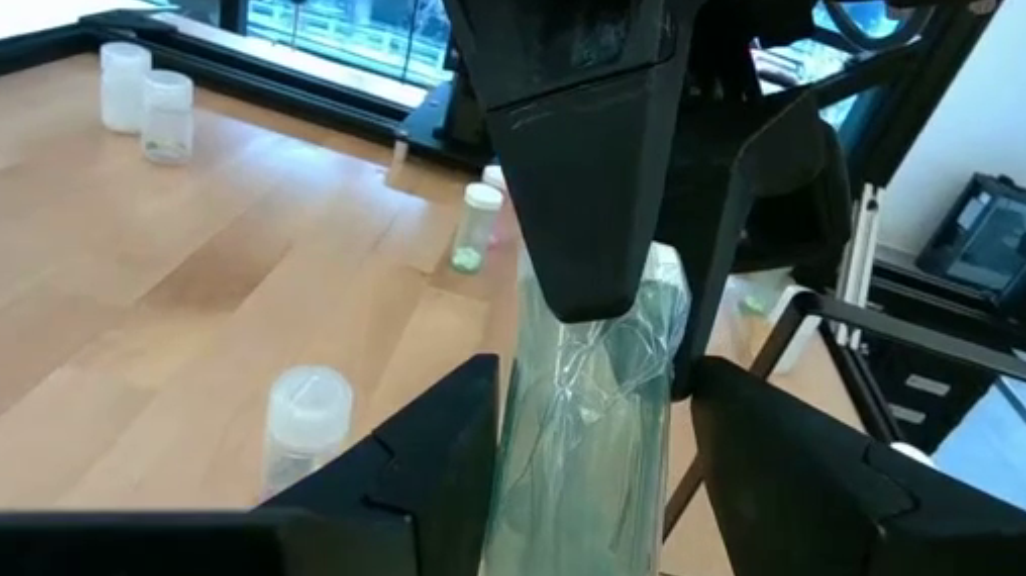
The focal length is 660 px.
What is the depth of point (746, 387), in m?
0.09
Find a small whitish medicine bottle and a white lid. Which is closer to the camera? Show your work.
Small whitish medicine bottle: at (312, 395), depth ≈ 26.0 cm
White lid: at (481, 193), depth ≈ 46.7 cm
Compare the depths: 26.0 < 46.7
Closer: small whitish medicine bottle
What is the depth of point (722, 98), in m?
0.16
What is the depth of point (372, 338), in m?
0.40
